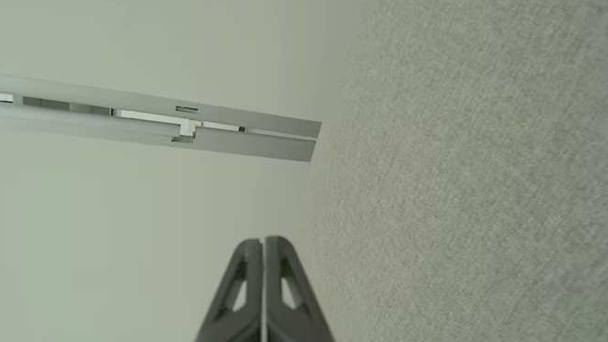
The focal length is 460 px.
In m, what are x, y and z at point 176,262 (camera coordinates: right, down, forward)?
(-0.251, 0.183, 0.871)

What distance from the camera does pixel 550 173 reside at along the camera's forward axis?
0.561 ft

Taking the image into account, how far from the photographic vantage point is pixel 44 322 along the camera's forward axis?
2.855 ft

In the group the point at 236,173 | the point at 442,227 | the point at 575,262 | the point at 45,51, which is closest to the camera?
the point at 575,262

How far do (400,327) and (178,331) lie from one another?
32.78 inches

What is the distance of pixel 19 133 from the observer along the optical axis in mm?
690

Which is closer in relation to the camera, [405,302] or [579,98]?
[579,98]

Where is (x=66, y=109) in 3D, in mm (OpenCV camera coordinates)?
(-378, -100, 703)

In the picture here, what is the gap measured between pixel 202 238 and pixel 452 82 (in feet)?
2.283

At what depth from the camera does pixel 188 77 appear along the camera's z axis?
0.714 metres

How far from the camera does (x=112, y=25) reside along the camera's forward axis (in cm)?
65.4

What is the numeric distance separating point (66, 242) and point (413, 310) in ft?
2.469

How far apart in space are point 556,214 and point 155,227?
2.483 feet

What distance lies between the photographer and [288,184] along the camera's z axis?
0.836m

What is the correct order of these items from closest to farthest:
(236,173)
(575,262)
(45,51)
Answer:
1. (575,262)
2. (45,51)
3. (236,173)

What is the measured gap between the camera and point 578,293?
15.3 cm

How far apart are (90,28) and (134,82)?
98 millimetres

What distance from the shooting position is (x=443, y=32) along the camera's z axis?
0.822 ft

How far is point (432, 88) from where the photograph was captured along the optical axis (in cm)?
25.0

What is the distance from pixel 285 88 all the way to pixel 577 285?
63.4 centimetres

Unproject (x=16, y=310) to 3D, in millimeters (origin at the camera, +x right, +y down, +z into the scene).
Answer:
(-582, 281, 841)

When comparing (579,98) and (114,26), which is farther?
(114,26)

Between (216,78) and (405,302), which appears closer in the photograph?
(405,302)
